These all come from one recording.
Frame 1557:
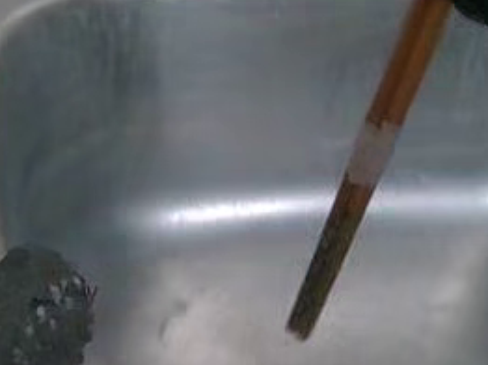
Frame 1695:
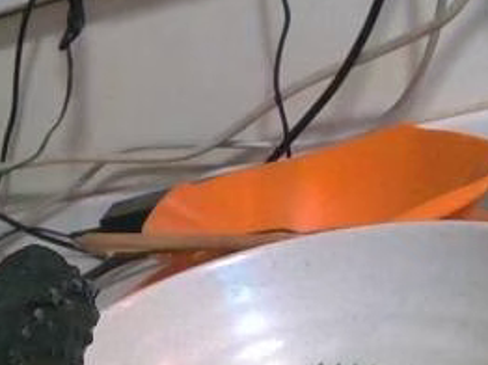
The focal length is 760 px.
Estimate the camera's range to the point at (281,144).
574mm
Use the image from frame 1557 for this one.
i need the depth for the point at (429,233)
567mm
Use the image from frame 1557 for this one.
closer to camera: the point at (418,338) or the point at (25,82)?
the point at (25,82)
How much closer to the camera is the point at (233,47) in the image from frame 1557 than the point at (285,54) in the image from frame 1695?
109mm
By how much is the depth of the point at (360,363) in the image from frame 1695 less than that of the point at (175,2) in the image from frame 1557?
228mm
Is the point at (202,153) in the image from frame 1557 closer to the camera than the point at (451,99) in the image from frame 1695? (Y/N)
Y
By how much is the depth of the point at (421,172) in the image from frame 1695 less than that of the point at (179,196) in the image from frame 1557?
81mm
